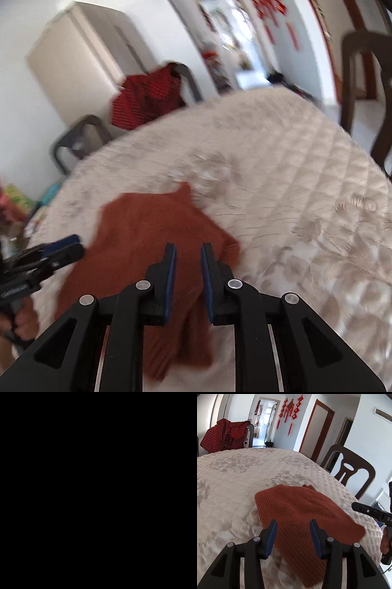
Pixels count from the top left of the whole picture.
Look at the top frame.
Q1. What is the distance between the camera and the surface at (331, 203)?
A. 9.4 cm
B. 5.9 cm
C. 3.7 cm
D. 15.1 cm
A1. D

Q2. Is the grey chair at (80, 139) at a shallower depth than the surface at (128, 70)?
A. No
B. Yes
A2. B

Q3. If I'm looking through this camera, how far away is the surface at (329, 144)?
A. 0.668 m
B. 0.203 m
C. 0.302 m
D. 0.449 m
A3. B

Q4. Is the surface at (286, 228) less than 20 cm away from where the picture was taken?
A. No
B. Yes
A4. B

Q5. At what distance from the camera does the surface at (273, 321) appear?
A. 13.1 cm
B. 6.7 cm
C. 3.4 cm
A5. B

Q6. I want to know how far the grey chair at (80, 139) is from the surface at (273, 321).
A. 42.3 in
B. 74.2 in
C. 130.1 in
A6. A

